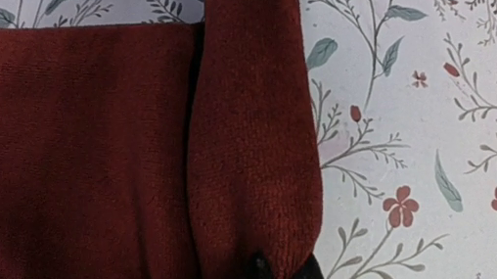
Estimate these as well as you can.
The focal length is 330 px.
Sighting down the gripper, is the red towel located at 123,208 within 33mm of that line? no
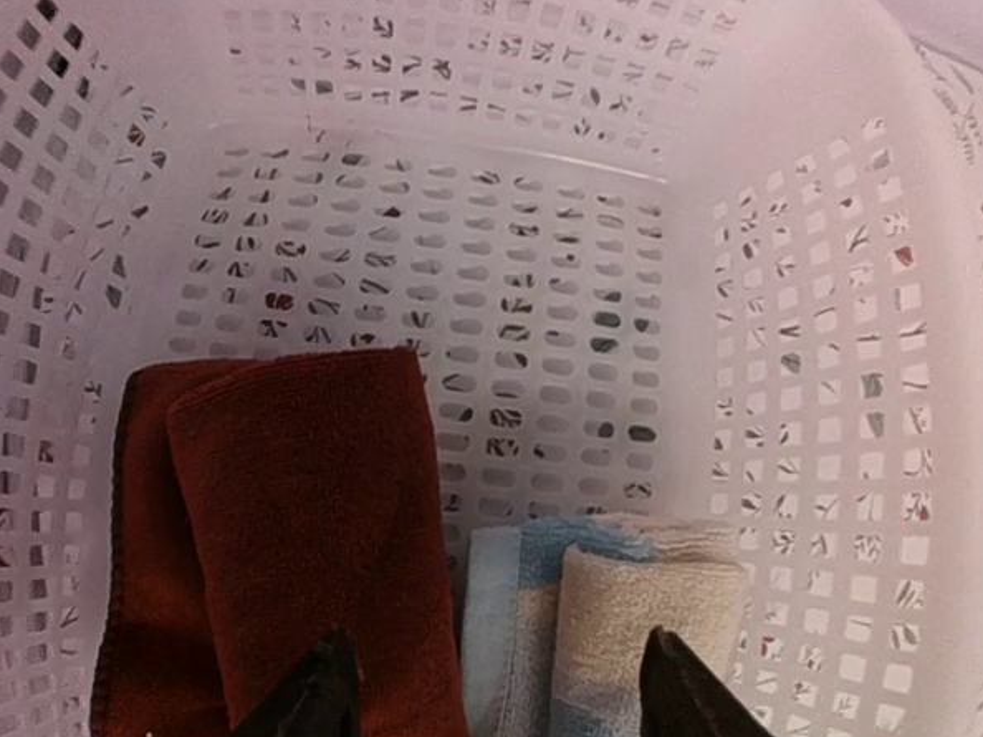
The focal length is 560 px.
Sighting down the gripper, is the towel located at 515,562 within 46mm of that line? yes
